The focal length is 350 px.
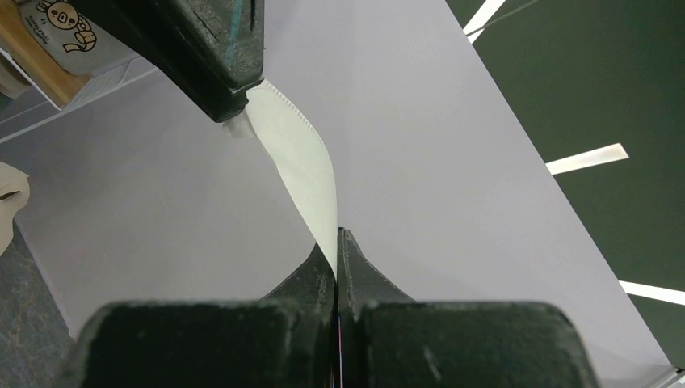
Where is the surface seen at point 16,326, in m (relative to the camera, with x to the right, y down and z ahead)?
(-0.480, 0.194, 0.511)

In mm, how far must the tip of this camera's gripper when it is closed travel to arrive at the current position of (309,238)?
513

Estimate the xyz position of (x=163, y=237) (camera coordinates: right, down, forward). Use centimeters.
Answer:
(-32.6, 7.8, 63.6)

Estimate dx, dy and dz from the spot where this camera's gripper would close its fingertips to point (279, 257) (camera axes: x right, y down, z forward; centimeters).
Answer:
(-11.2, 9.9, 49.8)

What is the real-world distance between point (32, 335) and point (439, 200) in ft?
2.329

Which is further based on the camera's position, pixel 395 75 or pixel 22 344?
pixel 395 75

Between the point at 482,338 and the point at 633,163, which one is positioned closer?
the point at 482,338

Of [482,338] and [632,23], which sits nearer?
[482,338]

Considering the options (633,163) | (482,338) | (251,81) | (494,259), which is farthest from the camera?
(633,163)

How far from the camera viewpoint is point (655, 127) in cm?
119.3

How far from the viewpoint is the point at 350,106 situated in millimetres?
692

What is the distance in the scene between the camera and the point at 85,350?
32 millimetres

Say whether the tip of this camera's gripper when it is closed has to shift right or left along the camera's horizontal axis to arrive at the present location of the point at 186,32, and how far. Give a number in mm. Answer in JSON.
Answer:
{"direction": "left", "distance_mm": 41}

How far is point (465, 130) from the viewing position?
2.309 feet

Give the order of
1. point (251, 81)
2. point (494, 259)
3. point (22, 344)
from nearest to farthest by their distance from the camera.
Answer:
point (251, 81) → point (22, 344) → point (494, 259)

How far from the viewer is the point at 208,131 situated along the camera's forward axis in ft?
2.180

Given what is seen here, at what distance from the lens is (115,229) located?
2.069 ft

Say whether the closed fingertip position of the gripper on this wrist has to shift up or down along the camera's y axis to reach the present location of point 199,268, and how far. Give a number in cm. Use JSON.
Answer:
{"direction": "down", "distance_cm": 11.8}

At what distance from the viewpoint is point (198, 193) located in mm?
650

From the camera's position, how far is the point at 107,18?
0.115 metres

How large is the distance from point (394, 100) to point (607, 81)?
98.0 centimetres

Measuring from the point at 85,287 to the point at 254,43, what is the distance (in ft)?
2.294

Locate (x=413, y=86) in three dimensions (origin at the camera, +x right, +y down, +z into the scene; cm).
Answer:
(14.8, -22.1, 70.7)

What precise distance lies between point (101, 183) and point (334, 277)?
0.701 m

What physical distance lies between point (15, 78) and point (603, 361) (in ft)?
3.472

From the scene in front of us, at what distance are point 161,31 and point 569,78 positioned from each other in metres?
1.426

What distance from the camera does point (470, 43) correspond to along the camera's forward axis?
73.3 centimetres
